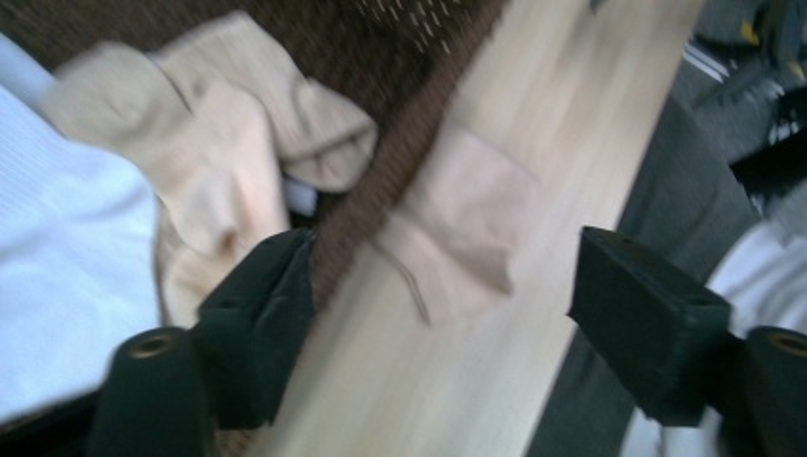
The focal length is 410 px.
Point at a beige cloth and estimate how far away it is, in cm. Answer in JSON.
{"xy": [452, 237], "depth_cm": 26.0}
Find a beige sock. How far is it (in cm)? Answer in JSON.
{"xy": [326, 134], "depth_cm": 23.5}
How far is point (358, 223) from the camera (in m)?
0.153
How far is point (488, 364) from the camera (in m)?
0.274
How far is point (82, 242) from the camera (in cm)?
21.3
